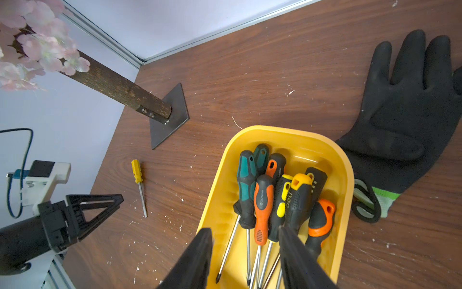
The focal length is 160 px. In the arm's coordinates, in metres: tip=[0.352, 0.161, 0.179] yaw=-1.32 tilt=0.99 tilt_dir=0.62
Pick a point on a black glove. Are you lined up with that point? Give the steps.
Black glove: pixel (400, 119)
Spot straight below the gripper: (299, 231)
Offset right in the image ~ 0.137 m
Offset up in the image ~ 0.118 m
Image right, in the arm's axes = (cos(yaw), sin(yaw)) = (cos(-1.32), sin(-1.32)) = (0.248, -0.969)
Image up, in the arm's axes = (-sin(yaw), cos(yaw)) = (0.969, 0.248)
Move = offset right * image right + offset up * image up = 0.137 * (0.248, -0.969) + 0.118 * (0.969, 0.248) = (0.148, -0.103) m
Goal = tip + move = (0.352, 0.161) + (0.148, -0.103) = (0.500, 0.058) m
Distance to move = sqrt(0.148**2 + (-0.103)**2) = 0.180 m
Lined up (within 0.02 m)? 0.180 >= 0.02, so no
